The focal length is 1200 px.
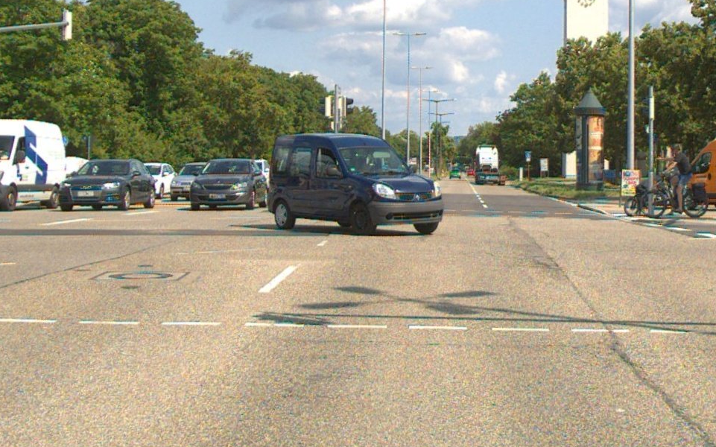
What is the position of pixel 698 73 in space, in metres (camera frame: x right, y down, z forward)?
(15.32, -6.40, 52.88)

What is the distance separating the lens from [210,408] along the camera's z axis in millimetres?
7137

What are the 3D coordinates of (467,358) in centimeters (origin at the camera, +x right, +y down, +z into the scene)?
(80, 94, 880)

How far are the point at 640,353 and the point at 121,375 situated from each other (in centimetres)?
381

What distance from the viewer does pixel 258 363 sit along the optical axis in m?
8.61

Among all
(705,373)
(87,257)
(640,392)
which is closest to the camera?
(640,392)

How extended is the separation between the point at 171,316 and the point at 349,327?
5.52 feet

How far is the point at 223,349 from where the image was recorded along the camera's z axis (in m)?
9.16

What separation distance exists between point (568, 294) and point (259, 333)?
4.08 m

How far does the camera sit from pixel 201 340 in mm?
9534

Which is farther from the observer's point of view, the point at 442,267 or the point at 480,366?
the point at 442,267

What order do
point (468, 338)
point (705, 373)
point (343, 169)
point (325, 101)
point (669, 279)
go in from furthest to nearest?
1. point (325, 101)
2. point (343, 169)
3. point (669, 279)
4. point (468, 338)
5. point (705, 373)

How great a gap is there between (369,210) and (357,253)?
13.1 feet

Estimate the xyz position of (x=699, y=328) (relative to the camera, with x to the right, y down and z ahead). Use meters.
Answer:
(2.97, 0.87, 10.34)

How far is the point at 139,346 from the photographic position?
30.4 ft

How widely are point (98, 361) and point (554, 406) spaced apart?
3272mm

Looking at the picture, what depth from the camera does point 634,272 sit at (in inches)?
578

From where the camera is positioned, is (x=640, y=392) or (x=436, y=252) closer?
(x=640, y=392)

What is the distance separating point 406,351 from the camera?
917cm

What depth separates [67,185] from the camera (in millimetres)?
39000

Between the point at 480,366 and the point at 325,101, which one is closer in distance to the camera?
the point at 480,366

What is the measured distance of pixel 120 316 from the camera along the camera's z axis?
36.0 feet

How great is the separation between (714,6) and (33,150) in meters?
32.2
